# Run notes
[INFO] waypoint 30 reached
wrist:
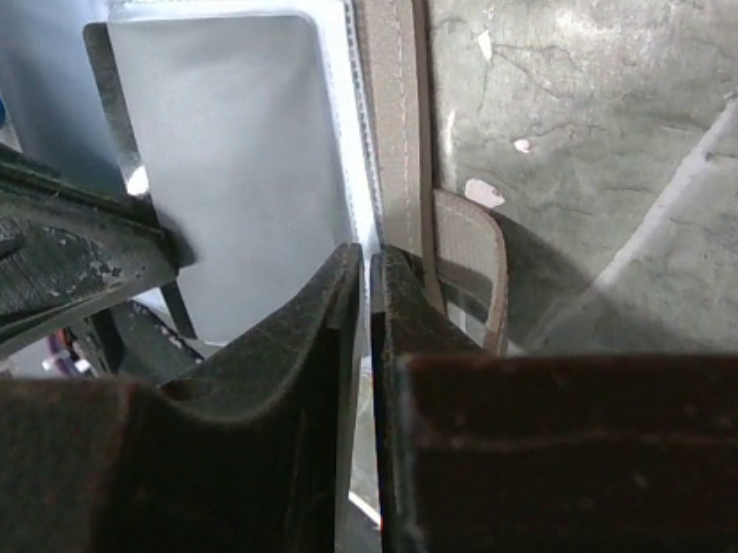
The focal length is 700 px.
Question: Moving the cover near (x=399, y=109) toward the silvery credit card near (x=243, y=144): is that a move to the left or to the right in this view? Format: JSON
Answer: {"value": "left"}

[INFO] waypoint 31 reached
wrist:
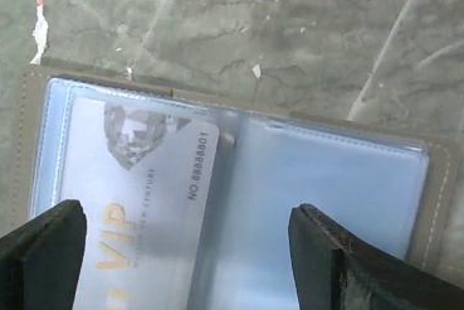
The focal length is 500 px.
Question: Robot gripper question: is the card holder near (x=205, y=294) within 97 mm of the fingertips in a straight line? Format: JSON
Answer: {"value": true}

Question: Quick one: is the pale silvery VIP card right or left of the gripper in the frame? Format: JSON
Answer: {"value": "left"}

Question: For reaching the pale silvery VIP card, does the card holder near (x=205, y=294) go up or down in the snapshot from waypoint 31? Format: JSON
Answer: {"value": "up"}

